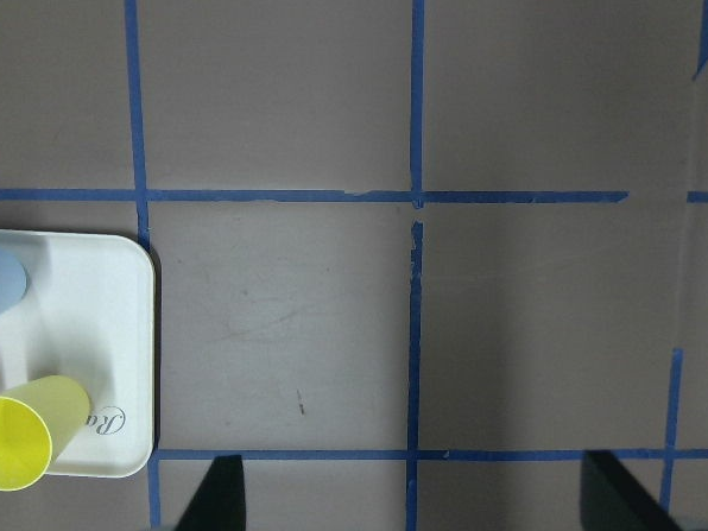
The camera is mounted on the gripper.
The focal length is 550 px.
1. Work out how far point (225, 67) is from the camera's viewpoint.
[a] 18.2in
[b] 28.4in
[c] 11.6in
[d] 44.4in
a
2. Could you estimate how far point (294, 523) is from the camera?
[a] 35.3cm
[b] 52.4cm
b
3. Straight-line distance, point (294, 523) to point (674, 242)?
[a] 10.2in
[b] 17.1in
b
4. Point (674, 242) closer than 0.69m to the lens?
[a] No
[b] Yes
b
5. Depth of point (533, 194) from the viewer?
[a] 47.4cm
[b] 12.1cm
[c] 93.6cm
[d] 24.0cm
a
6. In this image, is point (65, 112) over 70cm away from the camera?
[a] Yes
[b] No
b
